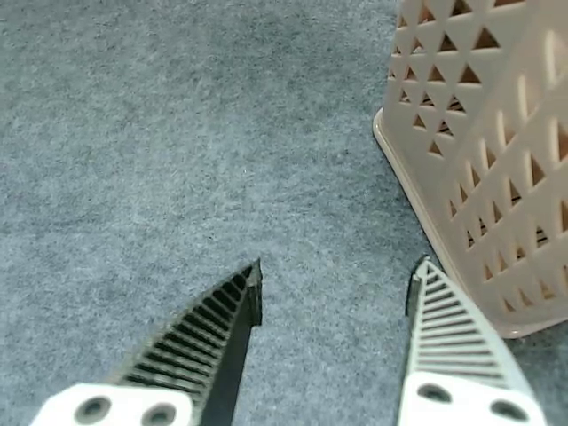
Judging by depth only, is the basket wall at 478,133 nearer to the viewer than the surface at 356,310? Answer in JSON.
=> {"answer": true}
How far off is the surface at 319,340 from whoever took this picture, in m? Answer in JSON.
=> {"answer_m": 0.197}
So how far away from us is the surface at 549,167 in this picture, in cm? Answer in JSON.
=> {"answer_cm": 10.9}
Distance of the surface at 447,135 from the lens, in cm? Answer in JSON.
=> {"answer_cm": 16.0}
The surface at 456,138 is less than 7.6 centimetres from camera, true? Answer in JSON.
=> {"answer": false}
